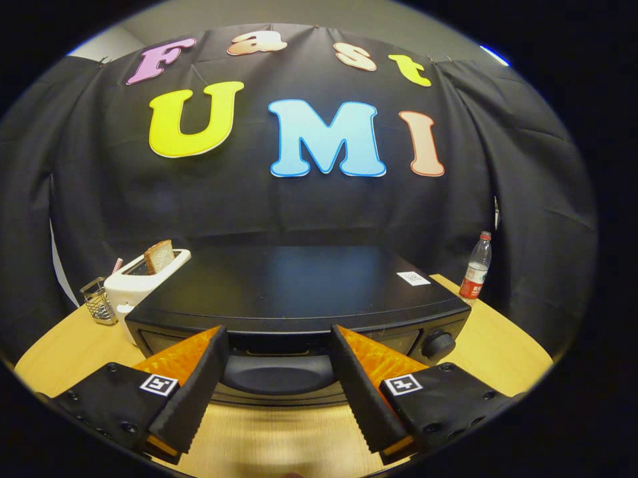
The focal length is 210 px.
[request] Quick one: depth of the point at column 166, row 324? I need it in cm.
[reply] 11.6
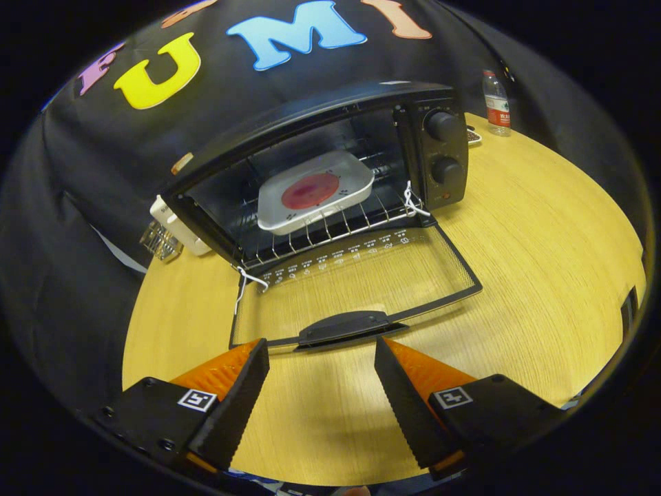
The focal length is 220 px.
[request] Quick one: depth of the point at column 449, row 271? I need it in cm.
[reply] 22.3
